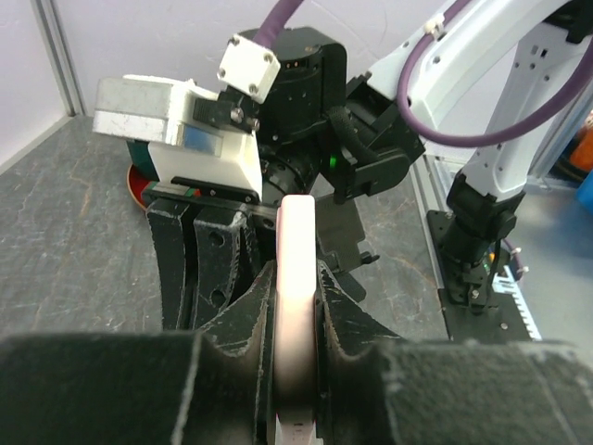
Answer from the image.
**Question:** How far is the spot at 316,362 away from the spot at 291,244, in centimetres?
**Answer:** 3.7

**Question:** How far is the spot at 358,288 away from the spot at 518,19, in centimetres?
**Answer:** 34.3

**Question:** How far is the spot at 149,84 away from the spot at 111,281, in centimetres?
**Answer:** 39.5

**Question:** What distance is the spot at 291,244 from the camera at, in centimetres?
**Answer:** 11.7

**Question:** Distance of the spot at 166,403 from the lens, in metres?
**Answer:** 0.031

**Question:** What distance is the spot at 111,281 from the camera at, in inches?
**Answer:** 18.1

